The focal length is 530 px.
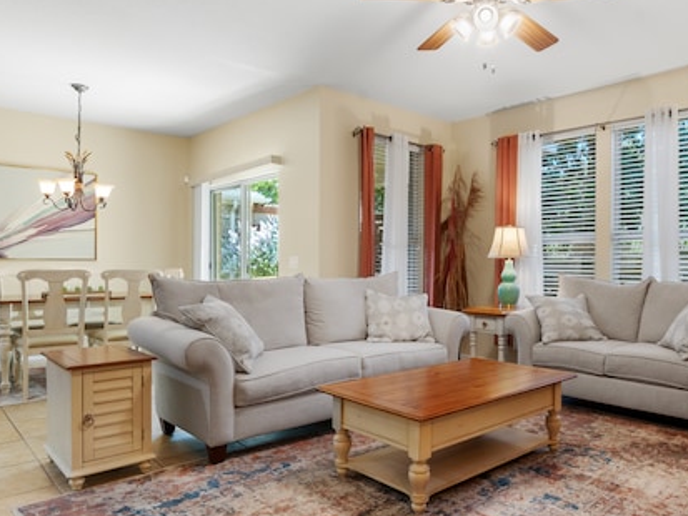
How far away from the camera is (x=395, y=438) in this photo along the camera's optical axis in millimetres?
2252

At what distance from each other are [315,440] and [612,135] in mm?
3589

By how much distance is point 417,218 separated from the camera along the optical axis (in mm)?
5604

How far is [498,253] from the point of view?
4.66 metres

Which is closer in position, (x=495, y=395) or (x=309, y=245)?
(x=495, y=395)

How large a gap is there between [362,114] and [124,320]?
282cm

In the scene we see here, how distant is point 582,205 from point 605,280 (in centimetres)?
76

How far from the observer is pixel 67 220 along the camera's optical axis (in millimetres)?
6410

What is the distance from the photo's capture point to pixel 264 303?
371 cm

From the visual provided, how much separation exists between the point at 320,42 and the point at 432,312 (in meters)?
2.15

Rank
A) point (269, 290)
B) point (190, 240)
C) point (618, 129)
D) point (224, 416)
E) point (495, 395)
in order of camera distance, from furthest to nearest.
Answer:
point (190, 240) > point (618, 129) > point (269, 290) > point (224, 416) > point (495, 395)

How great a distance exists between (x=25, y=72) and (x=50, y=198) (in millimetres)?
1731

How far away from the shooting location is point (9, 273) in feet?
19.9

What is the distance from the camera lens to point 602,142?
4.55 meters

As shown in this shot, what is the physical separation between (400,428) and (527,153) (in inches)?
144

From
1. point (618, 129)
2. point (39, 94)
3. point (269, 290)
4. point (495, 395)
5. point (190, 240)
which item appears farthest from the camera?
point (190, 240)

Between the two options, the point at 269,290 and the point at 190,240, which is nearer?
the point at 269,290

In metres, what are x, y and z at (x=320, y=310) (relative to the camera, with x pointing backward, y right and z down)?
(-3.95, -0.15, 0.39)

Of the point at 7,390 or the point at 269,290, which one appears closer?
the point at 269,290

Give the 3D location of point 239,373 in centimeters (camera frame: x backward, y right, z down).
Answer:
(-298, -55, 63)

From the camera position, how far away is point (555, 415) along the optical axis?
2787 mm

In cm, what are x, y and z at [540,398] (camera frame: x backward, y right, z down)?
(-269, 104, 75)

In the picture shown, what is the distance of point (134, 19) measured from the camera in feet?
12.4
